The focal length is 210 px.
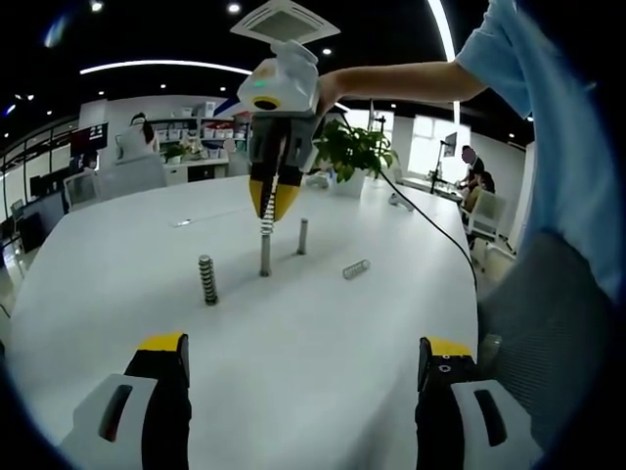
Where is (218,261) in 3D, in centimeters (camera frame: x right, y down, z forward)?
(-13.7, 2.9, 29.4)

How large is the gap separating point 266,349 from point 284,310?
0.056 m

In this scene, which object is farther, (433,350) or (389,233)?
(389,233)

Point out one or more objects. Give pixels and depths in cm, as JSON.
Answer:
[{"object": "spring", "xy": [206, 280], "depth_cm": 19.6}]

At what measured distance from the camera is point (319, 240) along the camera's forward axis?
405 millimetres

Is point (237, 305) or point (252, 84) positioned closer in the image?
point (252, 84)

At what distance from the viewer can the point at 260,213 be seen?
0.795ft

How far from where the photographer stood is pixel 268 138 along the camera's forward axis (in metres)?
0.217

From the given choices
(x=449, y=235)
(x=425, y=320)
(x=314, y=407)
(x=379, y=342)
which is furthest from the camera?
(x=449, y=235)

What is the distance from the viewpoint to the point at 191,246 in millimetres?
325

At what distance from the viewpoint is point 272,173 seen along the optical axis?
9.22 inches

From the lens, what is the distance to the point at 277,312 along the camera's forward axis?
8.44 inches

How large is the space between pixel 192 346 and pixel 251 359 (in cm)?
5.9

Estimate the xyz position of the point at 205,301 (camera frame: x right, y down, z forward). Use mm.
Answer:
(-116, 66, 207)

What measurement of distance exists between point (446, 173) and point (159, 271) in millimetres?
5392

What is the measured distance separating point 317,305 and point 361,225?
13.02 inches

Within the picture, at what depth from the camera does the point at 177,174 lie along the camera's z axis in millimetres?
2314

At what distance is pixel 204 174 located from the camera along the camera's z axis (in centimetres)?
339.5
